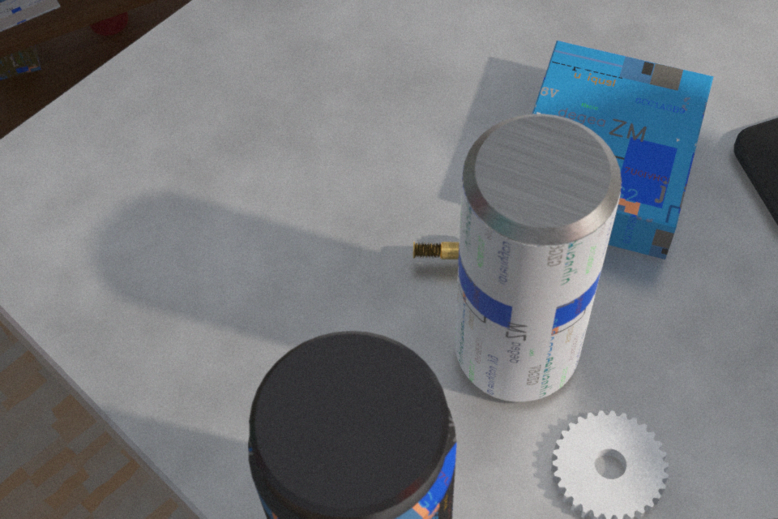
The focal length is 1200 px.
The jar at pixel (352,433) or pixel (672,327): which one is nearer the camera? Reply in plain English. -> Of the jar at pixel (352,433) and pixel (672,327), nearest the camera position is the jar at pixel (352,433).
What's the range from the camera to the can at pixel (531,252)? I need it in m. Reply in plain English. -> Relative to the camera, the can at pixel (531,252) sits at a depth of 0.394 m.
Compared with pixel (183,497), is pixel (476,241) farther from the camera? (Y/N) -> N
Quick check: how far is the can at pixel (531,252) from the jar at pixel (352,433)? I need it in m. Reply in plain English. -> Going straight from the can at pixel (531,252) to the jar at pixel (352,433) covers 0.089 m.
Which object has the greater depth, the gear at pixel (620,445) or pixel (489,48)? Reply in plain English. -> Of the gear at pixel (620,445) and pixel (489,48), the camera is farther from pixel (489,48).
